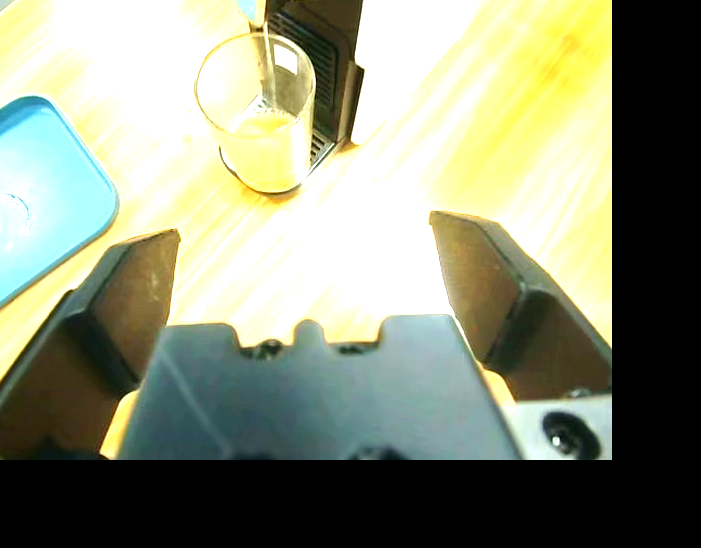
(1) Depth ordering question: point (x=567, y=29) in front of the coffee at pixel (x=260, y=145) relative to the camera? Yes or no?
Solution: no
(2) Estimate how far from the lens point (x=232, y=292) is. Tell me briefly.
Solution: Point (x=232, y=292) lies at roughly 10.5 in from the camera.
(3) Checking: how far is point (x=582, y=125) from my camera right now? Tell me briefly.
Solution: Measured from the camera, point (x=582, y=125) is 12.5 in away.
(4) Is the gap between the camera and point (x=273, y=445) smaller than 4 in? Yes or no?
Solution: yes
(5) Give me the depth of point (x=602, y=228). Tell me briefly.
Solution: Point (x=602, y=228) sits 11.2 in from the camera.
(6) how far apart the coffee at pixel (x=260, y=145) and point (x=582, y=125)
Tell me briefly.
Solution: A string stretched from the coffee at pixel (x=260, y=145) to point (x=582, y=125) would measure 12.5 in.
